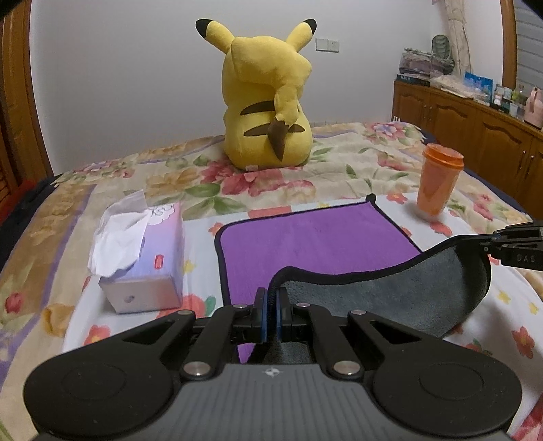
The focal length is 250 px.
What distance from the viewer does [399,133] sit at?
0.922 meters

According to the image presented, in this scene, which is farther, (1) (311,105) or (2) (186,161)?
(1) (311,105)

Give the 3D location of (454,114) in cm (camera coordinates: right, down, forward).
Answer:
(111.8, -67.2, 116.2)

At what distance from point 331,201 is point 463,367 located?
0.440 meters

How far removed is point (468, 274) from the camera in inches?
8.25

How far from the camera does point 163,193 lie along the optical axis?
1.852 feet

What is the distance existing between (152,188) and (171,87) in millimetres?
1062

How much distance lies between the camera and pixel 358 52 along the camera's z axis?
56.37 inches

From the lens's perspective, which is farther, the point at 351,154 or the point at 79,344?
the point at 351,154

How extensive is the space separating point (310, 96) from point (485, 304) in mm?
1638

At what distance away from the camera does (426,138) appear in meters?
0.893

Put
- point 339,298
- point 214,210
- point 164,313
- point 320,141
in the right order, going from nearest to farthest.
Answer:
1. point 339,298
2. point 164,313
3. point 214,210
4. point 320,141

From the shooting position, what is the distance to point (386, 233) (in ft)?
1.249

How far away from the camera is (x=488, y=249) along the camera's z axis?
197 mm

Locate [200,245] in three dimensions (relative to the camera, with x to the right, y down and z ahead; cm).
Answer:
(-10.6, 3.6, 36.7)

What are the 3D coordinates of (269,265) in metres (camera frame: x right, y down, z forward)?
(-0.002, 0.059, 0.326)

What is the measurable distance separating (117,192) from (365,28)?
72.47 inches

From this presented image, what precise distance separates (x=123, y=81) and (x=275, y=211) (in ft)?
4.705

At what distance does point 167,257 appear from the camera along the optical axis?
0.858 feet

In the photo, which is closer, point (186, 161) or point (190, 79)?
point (186, 161)

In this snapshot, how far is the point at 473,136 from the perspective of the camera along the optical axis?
3.497 feet

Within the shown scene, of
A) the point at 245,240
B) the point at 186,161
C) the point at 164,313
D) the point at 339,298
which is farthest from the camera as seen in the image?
the point at 186,161

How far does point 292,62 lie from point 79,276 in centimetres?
60.4
